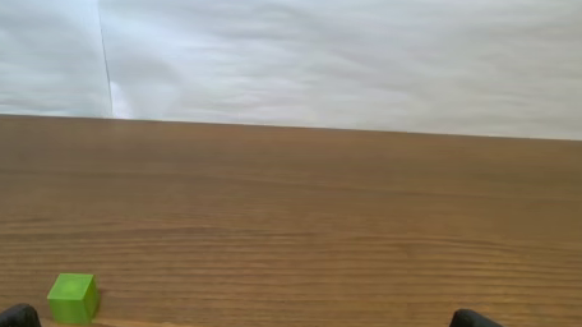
Edge to edge, the small green plastic cube spans four centimetres.
As far as I can tell, the small green plastic cube is thirty centimetres from the camera.
